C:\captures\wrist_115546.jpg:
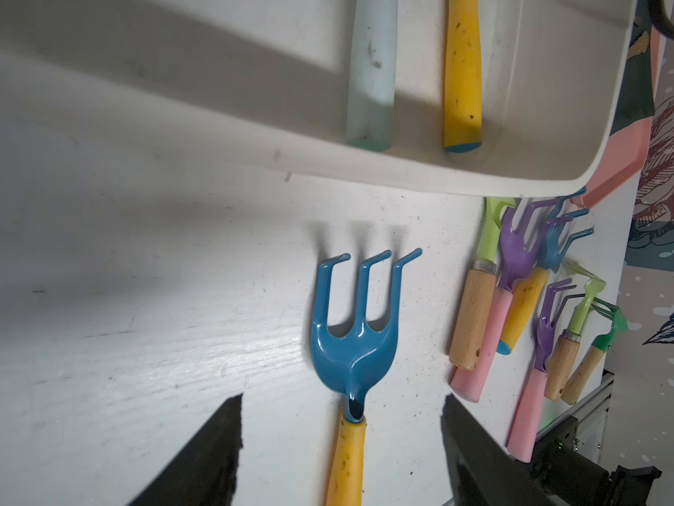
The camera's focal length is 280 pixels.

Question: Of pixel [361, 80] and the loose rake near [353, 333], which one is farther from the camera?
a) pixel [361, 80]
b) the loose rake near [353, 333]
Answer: b

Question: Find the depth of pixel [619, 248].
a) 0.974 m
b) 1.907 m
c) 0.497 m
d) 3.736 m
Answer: c

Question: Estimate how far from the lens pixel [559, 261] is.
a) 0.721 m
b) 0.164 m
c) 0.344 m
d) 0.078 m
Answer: c

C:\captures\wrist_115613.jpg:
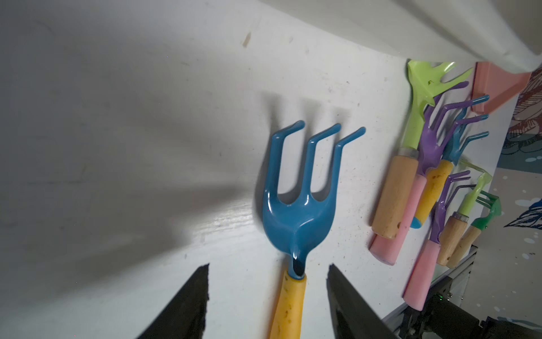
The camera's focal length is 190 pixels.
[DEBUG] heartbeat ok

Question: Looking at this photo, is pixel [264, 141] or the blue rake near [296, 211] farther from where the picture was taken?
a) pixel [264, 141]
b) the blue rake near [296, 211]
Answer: b

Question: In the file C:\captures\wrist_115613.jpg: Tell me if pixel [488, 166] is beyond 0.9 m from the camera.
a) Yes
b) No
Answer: b

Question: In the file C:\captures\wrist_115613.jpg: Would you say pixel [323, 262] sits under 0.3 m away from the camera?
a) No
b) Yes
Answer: b

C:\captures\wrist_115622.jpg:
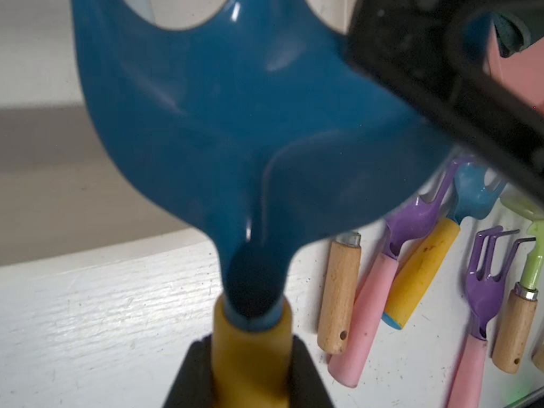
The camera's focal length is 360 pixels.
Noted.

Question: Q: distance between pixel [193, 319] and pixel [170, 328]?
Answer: 0.016 m

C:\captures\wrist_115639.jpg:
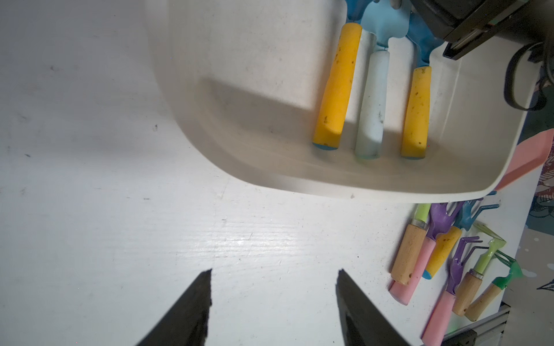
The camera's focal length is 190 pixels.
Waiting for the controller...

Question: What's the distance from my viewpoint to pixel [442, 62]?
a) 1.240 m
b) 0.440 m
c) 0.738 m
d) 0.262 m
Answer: d

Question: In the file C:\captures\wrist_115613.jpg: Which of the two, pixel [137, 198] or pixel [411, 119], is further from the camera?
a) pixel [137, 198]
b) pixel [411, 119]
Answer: b

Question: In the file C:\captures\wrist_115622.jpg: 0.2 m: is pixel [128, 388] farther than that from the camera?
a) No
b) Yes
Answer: b

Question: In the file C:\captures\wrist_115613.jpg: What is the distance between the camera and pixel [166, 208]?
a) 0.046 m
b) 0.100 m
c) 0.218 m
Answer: b

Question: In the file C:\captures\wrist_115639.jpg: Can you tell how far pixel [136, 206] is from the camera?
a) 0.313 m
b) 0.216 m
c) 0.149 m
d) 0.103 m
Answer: c

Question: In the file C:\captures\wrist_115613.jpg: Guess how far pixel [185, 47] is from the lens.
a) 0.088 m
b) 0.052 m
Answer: a

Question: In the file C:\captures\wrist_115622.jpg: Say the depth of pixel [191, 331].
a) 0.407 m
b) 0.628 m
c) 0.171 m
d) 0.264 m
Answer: d

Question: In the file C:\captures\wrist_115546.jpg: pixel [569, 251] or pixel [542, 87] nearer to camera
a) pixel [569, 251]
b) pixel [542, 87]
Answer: b

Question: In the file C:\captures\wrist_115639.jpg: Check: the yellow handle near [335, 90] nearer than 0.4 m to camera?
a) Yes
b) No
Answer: a

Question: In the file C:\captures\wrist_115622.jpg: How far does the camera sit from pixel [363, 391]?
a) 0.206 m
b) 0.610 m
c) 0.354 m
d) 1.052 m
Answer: c

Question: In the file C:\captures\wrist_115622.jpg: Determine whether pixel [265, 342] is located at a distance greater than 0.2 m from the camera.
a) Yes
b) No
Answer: b

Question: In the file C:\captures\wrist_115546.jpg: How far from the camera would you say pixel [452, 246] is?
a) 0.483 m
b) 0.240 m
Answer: b

